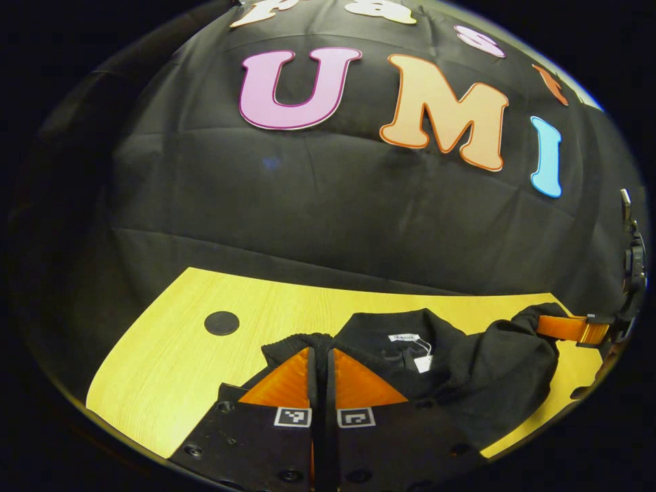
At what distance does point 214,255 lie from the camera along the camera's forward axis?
1.699 ft

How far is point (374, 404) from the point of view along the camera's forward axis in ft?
0.224

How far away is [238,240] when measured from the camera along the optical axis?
0.506m

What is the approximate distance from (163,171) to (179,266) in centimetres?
30.8

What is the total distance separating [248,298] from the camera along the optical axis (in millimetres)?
325

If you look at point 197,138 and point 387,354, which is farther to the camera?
point 197,138

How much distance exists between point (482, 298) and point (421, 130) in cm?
46.7

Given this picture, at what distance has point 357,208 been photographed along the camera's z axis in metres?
0.468

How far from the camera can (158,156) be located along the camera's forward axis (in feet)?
1.307

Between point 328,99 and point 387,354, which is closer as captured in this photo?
point 387,354

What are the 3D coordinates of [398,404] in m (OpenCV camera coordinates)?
(0.031, 0.077, 0.065)

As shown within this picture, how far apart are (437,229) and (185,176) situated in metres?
0.646

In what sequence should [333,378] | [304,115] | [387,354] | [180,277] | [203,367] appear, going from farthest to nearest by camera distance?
[304,115]
[180,277]
[387,354]
[203,367]
[333,378]

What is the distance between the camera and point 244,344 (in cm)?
23.4

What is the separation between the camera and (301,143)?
42.3 centimetres

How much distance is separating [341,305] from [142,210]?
1.931ft

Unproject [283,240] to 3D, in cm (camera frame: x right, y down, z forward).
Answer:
(-10.6, -1.4, 50.5)

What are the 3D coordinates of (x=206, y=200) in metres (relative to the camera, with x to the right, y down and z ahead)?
(-0.304, -0.130, 0.470)

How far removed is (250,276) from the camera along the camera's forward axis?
1.753 feet

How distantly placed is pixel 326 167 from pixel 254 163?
16.6 cm

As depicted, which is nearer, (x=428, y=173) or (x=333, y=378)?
(x=333, y=378)

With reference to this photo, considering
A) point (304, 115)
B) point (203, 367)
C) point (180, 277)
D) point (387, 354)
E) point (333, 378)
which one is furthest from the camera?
point (304, 115)

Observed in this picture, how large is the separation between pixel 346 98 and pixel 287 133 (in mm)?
162
